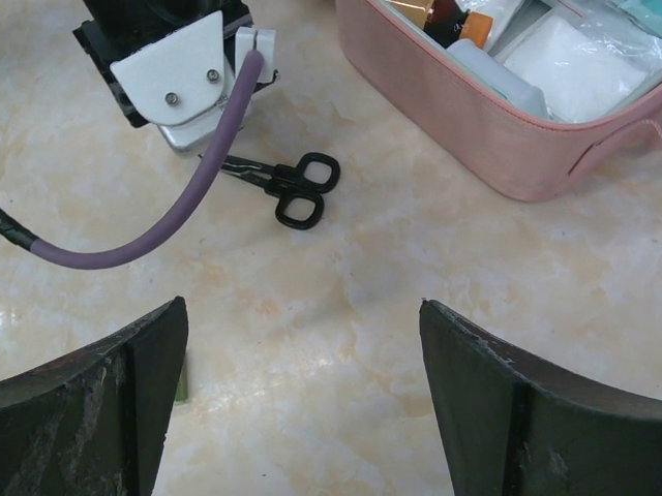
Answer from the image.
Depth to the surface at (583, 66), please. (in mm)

The depth is 309 mm.

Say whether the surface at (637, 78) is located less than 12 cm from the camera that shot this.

No

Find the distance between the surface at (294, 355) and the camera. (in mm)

289 mm.

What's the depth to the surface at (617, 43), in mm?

Maybe 309 mm.

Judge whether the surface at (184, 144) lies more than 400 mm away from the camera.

No

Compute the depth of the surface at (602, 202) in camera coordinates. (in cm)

30.4 cm.

